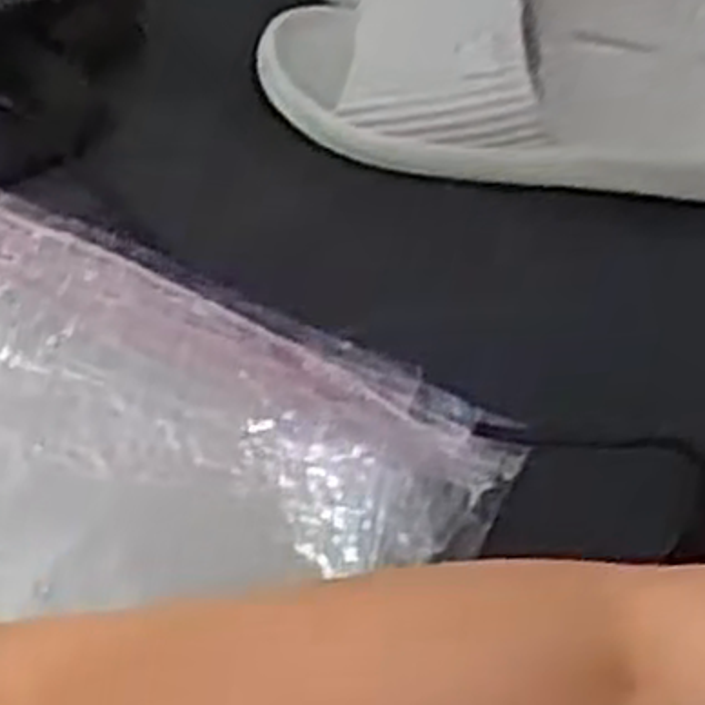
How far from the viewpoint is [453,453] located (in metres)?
0.548

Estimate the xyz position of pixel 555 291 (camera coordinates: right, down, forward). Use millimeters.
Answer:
(91, -27, 669)

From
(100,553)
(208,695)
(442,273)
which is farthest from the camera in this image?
(442,273)

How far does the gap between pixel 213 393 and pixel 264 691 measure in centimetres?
13.4

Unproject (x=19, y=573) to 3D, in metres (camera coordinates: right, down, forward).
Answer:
(-0.118, 0.078, 0.500)

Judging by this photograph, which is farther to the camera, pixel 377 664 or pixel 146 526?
pixel 146 526

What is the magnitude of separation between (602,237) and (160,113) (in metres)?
0.220

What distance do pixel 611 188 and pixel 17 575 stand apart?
0.377 meters

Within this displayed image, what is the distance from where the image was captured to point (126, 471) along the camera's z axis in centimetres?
52.8

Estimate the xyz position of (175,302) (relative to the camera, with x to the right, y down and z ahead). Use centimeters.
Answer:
(-6.9, -1.9, 56.0)

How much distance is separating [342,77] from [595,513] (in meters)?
0.281

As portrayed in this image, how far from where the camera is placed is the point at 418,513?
0.543 metres

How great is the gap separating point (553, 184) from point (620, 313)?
0.299 ft

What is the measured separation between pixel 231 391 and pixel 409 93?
227mm

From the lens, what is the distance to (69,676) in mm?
433

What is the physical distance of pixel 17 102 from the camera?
68.5 cm

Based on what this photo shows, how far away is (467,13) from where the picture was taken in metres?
0.720

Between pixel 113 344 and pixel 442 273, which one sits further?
pixel 442 273

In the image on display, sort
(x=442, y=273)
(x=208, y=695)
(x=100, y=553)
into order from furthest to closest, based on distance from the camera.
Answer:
(x=442, y=273), (x=100, y=553), (x=208, y=695)

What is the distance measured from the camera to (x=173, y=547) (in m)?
0.517

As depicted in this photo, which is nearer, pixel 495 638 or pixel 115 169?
pixel 495 638

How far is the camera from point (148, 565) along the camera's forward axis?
513 millimetres

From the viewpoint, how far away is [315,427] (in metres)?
0.545
